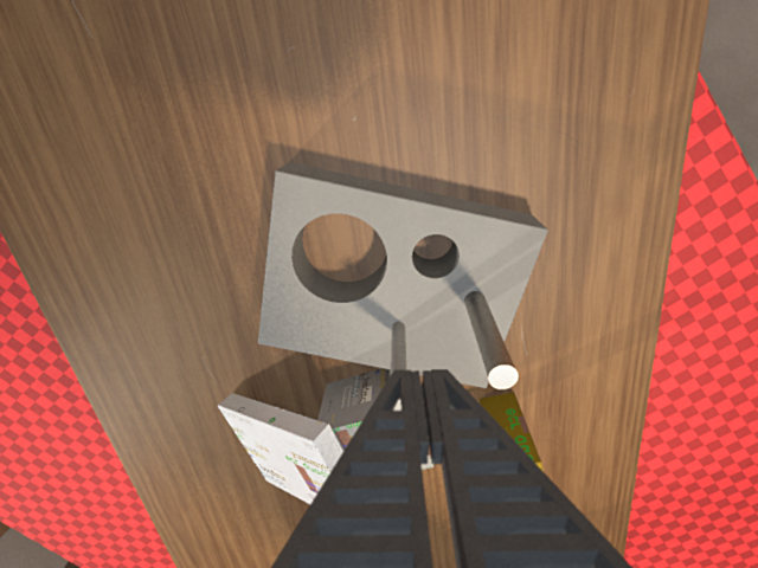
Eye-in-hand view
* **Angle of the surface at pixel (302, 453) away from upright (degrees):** 55
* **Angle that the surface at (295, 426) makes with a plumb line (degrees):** 0
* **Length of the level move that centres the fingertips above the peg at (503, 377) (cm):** 5.5
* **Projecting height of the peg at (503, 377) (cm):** 7.0
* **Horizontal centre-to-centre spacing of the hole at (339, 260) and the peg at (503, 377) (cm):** 7.8
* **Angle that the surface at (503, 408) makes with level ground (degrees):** 90
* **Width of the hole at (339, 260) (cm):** 5.2
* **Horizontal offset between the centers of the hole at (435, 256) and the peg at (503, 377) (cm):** 3.4
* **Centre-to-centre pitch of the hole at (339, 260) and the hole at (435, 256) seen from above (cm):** 5.2
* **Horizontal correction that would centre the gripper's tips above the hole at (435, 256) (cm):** 2.0
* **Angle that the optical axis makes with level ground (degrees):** 65
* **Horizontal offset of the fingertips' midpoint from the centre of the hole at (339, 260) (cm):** 4.1
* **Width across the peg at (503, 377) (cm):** 1.2
